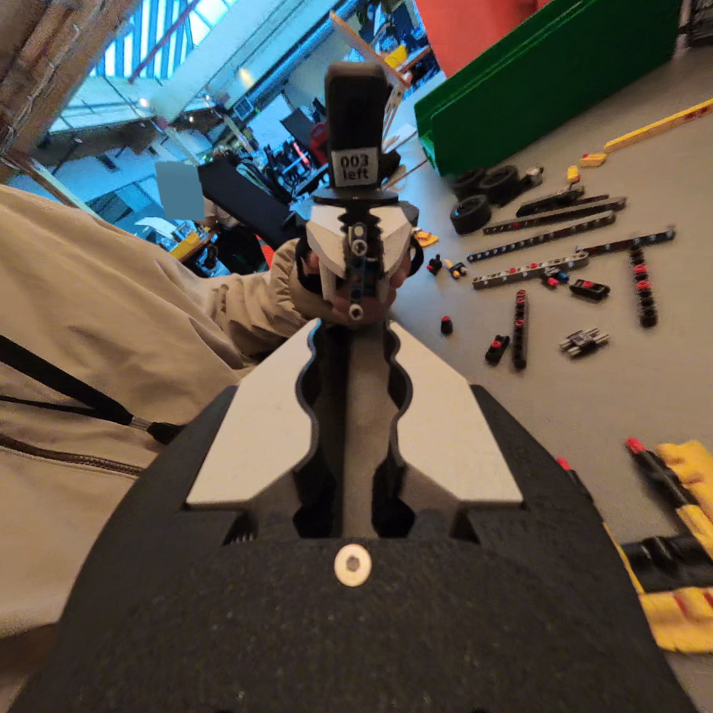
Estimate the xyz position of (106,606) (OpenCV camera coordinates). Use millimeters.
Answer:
(-40, 40, 49)

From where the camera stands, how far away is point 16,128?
3888 millimetres

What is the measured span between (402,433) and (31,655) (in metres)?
0.237

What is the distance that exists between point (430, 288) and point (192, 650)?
0.323m

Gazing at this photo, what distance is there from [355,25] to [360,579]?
23.105 ft

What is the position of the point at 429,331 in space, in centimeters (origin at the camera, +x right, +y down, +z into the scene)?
(6.9, -2.3, 28.2)

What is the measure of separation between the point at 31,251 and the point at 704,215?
50.1 cm

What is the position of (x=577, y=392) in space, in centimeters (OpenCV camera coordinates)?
(12.9, 2.1, 17.5)

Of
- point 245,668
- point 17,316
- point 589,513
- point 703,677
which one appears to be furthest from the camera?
point 17,316

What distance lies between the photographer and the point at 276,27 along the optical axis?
4.845 m

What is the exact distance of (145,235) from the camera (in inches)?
152.53

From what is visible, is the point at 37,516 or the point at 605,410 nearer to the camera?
the point at 605,410

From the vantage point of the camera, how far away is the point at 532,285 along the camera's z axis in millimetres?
248

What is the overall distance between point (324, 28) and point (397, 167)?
21.381 feet

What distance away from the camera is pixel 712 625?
0.100m

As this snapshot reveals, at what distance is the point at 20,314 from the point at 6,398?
6.7cm

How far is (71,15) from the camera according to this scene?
134.26 inches

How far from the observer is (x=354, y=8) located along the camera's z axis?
477.7 centimetres

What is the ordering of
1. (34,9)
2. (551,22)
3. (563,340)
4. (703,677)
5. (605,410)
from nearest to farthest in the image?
(703,677) → (605,410) → (563,340) → (551,22) → (34,9)

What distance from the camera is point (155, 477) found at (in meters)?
0.068

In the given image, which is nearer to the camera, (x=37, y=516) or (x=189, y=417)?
(x=37, y=516)

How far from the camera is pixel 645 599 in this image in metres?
0.110
